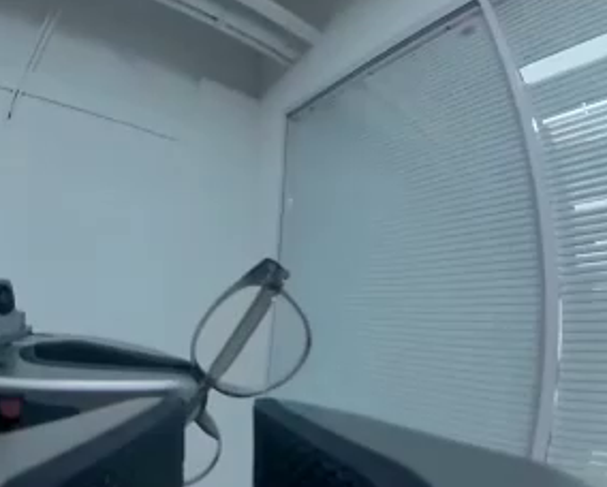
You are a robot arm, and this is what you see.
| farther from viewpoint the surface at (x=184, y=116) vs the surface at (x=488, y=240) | The surface at (x=184, y=116). |
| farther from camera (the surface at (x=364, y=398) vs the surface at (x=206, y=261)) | The surface at (x=206, y=261). |
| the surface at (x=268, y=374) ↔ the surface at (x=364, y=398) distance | 0.53 meters. |
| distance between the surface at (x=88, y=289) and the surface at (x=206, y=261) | 0.59 meters. |
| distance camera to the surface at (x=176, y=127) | 1.59 meters. |
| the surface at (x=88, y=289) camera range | 1.18 meters. |
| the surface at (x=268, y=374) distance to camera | 1.45 meters. |
